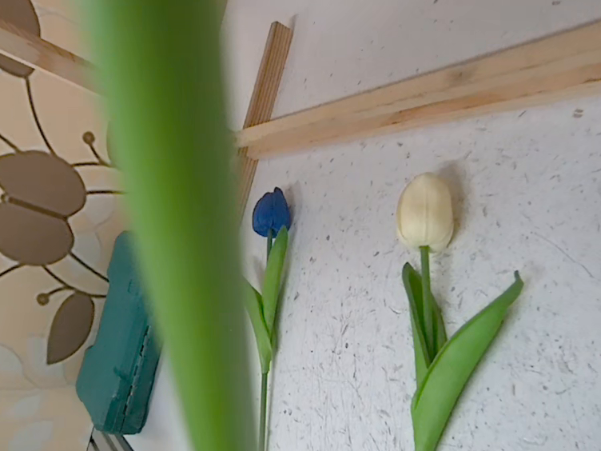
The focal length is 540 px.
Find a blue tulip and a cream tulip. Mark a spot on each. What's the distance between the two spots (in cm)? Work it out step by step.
Blue tulip: pixel (273, 217), depth ≈ 48.5 cm
Cream tulip: pixel (428, 197), depth ≈ 31.8 cm
Difference across the image ≈ 8.7 cm
Depth difference = 48.5 - 31.8 = 16.7 cm
Straight-line distance = sqrt(difference across the image^2 + depth difference^2) = sqrt(8.7^2 + 16.7^2) = 18.8 cm
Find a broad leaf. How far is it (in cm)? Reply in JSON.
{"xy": [455, 364], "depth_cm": 29.1}
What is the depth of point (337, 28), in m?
0.50
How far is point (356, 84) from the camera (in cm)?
45.6
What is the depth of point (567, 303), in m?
0.26
